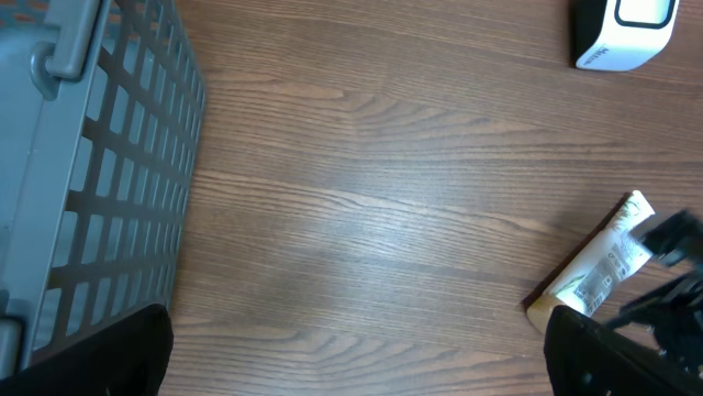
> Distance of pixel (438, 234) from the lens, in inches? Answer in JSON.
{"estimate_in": 16.8}
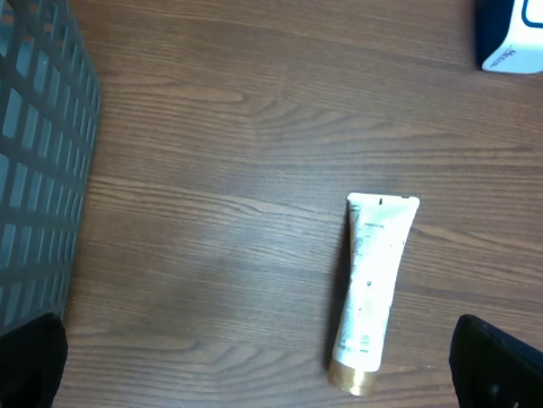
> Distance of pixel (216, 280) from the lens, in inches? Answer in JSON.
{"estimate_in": 16.0}
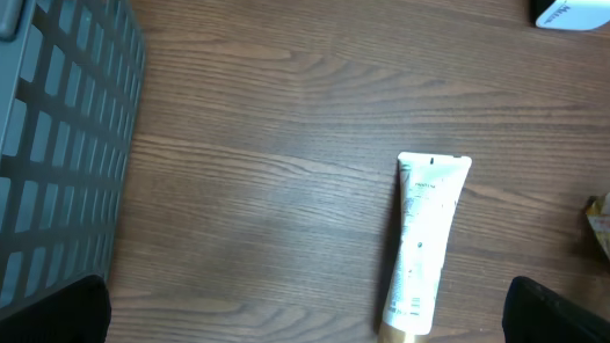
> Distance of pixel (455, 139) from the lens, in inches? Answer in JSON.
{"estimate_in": 17.5}
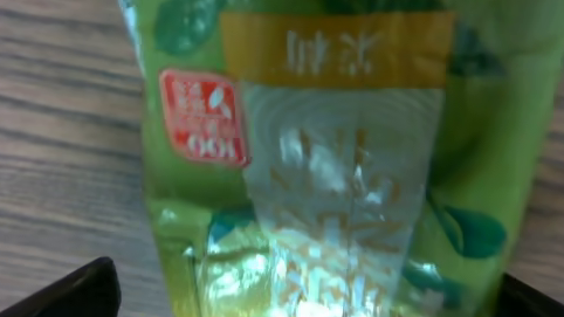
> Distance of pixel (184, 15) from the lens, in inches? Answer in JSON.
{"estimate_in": 2.3}
